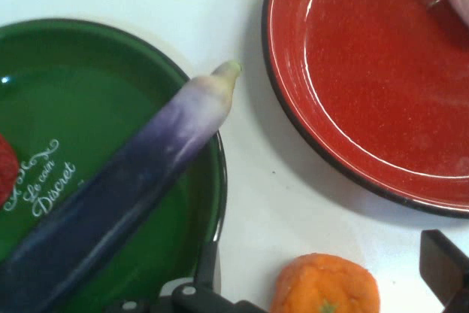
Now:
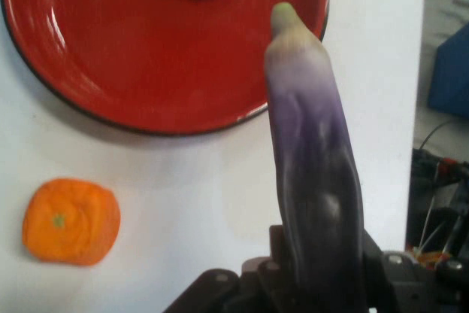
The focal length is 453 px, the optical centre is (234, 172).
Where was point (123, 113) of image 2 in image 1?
[388, 180]
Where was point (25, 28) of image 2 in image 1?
[283, 73]
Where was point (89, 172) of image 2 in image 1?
[333, 246]
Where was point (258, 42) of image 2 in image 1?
out of view
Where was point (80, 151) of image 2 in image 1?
[323, 219]
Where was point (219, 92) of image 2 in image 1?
out of view
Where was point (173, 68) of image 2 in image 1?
[437, 130]
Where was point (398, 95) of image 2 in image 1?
out of view
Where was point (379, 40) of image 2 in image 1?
out of view
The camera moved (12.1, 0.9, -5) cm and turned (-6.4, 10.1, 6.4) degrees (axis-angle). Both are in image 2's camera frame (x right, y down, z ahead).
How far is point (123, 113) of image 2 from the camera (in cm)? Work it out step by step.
In image 1: (388, 180)
Lens distortion: small
Without the rotation = (388, 180) rotated by (6.4, -10.1, -6.4) degrees = (301, 118)
Parallax in x = 301 - 123 = 178 px
Pixels from centre = 301 - 234 = 67 px
Depth = (focal length · move right - pixels from centre · move ahead) / parallax = (453 · 12.1 - 67 · (-5)) / 178 = (5481.3 - (-335)) / 178 = 5816.3 / 178 = 32.7 cm
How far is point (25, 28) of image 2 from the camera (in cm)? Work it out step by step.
In image 1: (283, 73)
Lens distortion: small
Without the rotation = (283, 73) rotated by (6.4, -10.1, -6.4) degrees = (189, 18)
Parallax in x = 189 - 25 = 164 px
Pixels from centre = 189 - 234 = -45 px
Depth = (focal length · move right - pixels from centre · move ahead) / parallax = (453 · 12.1 - (-45) · (-5)) / 164 = (5481.3 - 225) / 164 = 5256.3 / 164 = 32.1 cm
